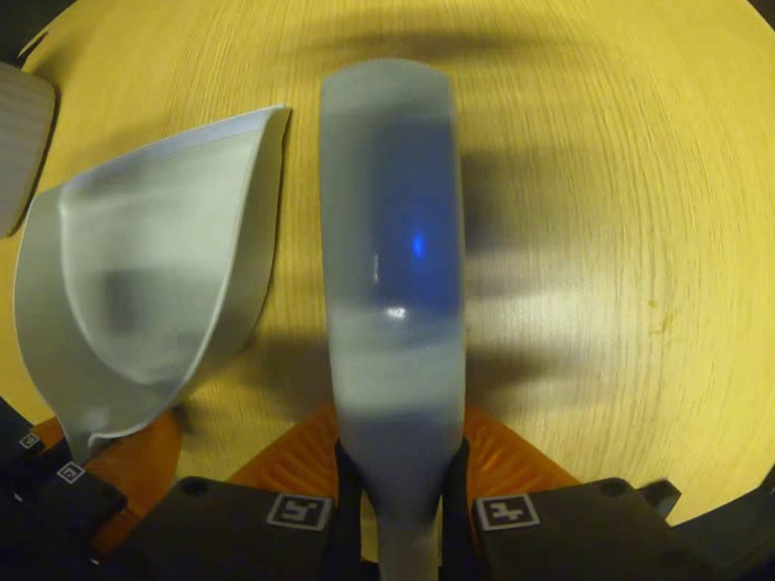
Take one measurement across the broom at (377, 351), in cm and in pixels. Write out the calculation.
Real size ≈ 3.5 cm
Edge pixels: (330, 354), (465, 347)
Size in pixels = √((465 - 330)² + (354 - 347)²) = 135 px
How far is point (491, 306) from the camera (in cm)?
13.0
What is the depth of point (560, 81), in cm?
12.3
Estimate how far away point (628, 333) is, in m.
0.121
